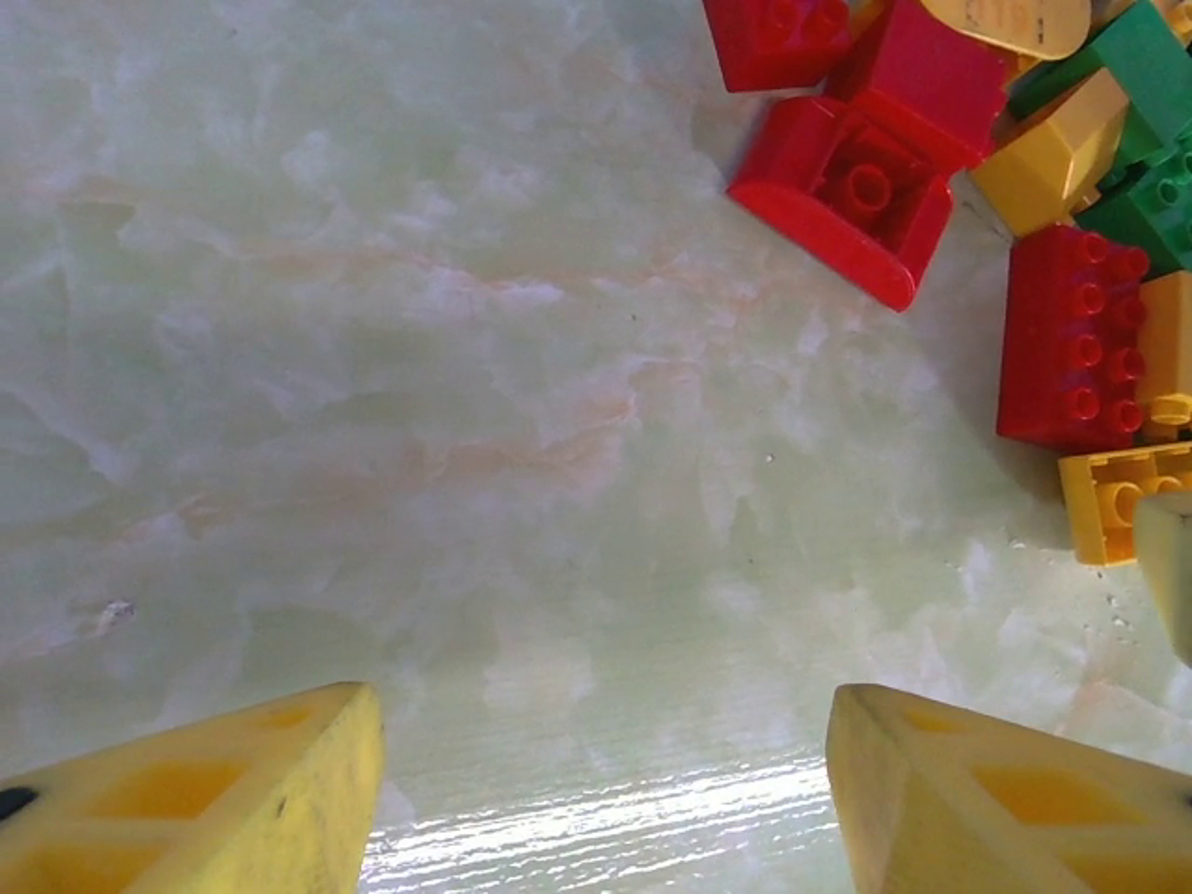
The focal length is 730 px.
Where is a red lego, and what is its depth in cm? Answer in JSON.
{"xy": [1073, 367], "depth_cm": 21.0}
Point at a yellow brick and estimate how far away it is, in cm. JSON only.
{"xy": [1053, 159], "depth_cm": 21.1}
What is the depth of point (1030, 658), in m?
0.22
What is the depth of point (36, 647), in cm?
15.4
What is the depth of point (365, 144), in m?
0.18
